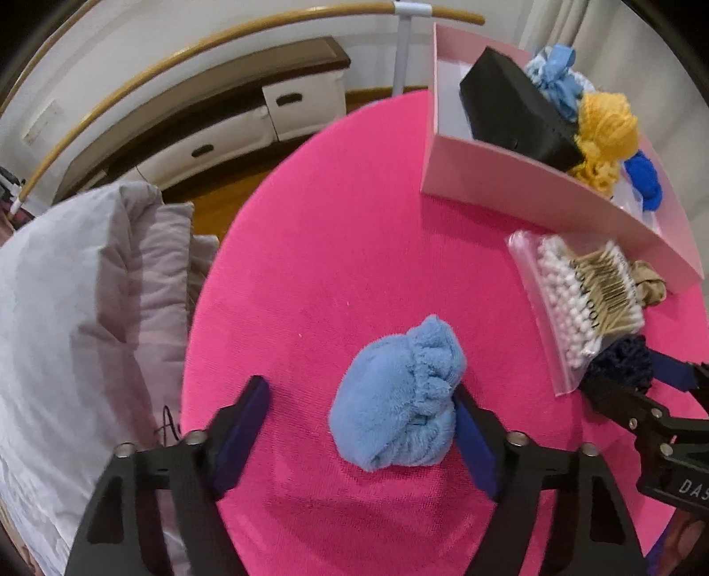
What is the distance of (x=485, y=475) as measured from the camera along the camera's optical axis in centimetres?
6.3

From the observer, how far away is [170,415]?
0.264m

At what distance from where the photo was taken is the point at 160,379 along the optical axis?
27.4 centimetres

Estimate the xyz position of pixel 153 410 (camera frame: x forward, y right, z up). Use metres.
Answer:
(0.250, -0.238, -0.134)

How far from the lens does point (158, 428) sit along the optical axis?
246mm

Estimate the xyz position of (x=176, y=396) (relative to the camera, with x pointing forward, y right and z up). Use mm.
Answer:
(282, -220, -122)

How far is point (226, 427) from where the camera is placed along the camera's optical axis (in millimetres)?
77

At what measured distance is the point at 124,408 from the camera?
0.197m

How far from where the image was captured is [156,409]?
0.833ft

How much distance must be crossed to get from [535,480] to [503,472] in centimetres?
1.0

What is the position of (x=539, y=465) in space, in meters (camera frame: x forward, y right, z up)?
(0.053, 0.052, -0.046)

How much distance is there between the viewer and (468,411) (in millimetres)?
88

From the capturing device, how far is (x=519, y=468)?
0.176 feet
